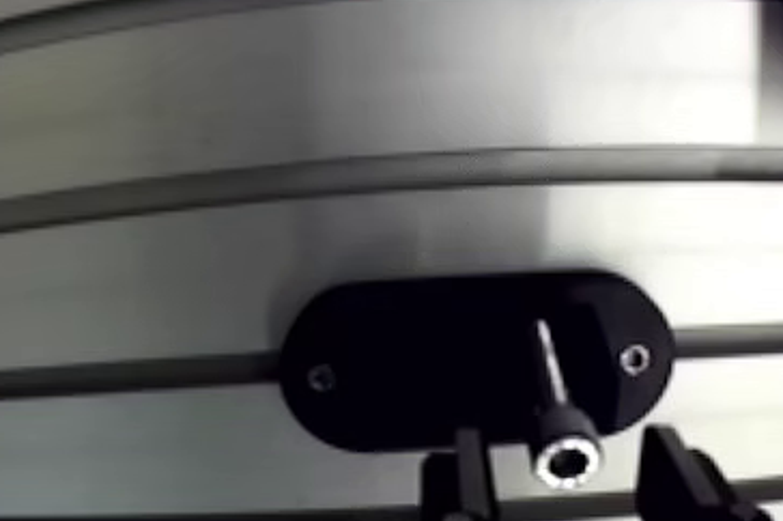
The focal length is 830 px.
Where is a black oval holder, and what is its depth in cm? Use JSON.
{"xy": [394, 367], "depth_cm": 21.1}
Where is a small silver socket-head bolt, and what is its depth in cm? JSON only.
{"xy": [564, 453], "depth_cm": 18.0}
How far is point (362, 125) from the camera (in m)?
0.199
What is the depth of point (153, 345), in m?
0.220
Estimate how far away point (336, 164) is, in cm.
20.9
